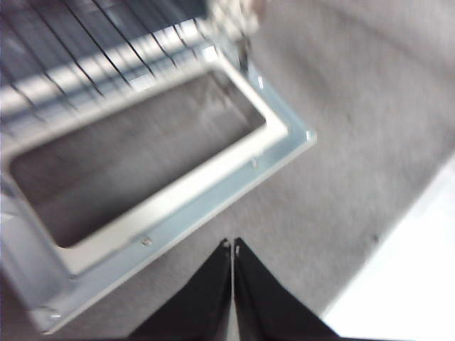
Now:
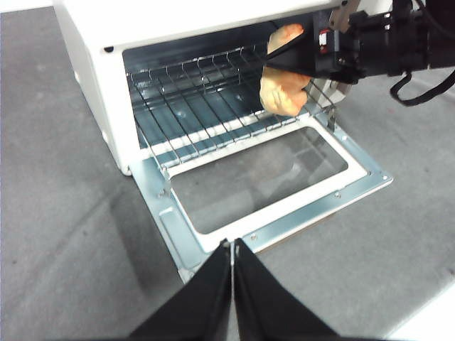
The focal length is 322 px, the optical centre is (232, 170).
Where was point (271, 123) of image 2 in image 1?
[164, 65]
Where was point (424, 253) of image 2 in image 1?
[348, 219]
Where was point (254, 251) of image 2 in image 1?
[147, 263]
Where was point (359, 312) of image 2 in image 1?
hidden
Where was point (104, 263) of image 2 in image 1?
out of view
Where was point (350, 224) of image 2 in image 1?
[269, 195]
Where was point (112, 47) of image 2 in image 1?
out of view
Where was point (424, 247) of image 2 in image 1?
[347, 212]
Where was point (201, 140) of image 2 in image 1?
[56, 95]
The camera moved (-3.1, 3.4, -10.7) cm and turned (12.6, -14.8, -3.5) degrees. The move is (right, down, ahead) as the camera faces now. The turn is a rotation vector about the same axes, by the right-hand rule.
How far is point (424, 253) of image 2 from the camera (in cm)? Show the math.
Same point in image 1: (348, 219)
Lens distortion: small
Without the rotation = (348, 219) rotated by (-12.6, 14.8, 3.5) degrees = (461, 321)
Parallax in y = 321 - 253 = 68 px
Pixels from centre = 321 - 170 = 151 px
Depth = (focal length × move down - pixels from centre × move ahead) / parallax = (322 × 3.4 - 151 × (-10.7)) / 68 = (1094.8 - (-1615.7)) / 68 = 2710.5 / 68 = 39.9 cm
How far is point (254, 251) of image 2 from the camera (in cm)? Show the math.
Same point in image 1: (147, 263)
Lens distortion: small
Without the rotation = (147, 263) rotated by (-12.6, 14.8, 3.5) degrees = (221, 338)
Parallax in y = 338 - 251 = 87 px
Pixels from centre = 338 - 170 = 168 px
Depth = (focal length × move down - pixels from centre × move ahead) / parallax = (322 × 3.4 - 168 × (-10.7)) / 87 = (1094.8 - (-1797.6)) / 87 = 2892.4 / 87 = 33.2 cm
